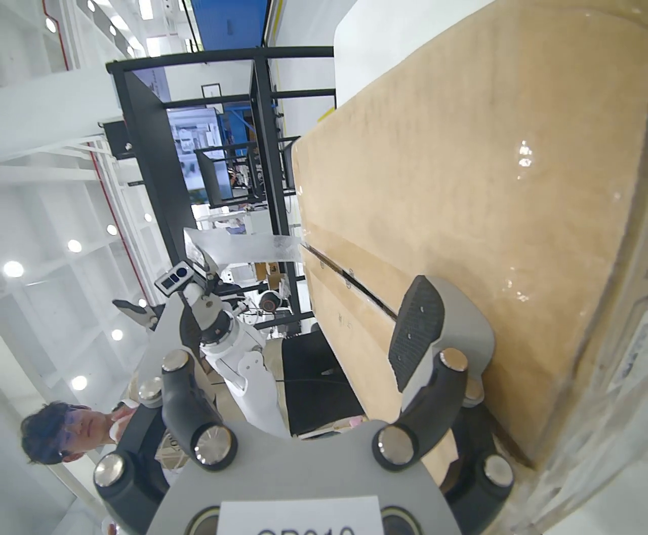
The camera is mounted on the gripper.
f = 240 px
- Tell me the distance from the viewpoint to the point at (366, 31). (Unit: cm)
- Estimated at 35.9 cm.
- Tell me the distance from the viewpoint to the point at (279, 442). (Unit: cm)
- Estimated at 6.1 cm.
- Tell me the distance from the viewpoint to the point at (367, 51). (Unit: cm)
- Estimated at 37.2 cm.
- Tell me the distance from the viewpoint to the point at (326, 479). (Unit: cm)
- Estimated at 5.5 cm.
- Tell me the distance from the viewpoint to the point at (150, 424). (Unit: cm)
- Estimated at 6.9 cm.
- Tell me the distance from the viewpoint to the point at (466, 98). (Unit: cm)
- Estimated at 8.2 cm.
